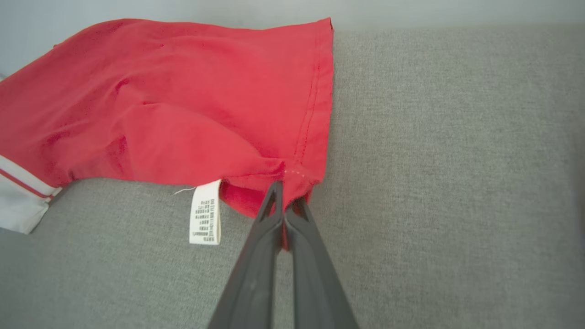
> Next: the white care label at 205,218 or the point at 71,240, which is closer to the camera? Reply in plain English.
Between the white care label at 205,218 and the point at 71,240, the lens is nearest to the white care label at 205,218.
> Which has the larger depth value, the point at 70,98 or the point at 384,104? Reply in plain English.
Comparing the point at 384,104 and the point at 70,98, the more distant object is the point at 70,98.
> Range to the point at 245,79 (centimetres)? A rough figure will do. Reply in plain English.
Relative to the camera, the point at 245,79 sits at a depth of 21 centimeters.
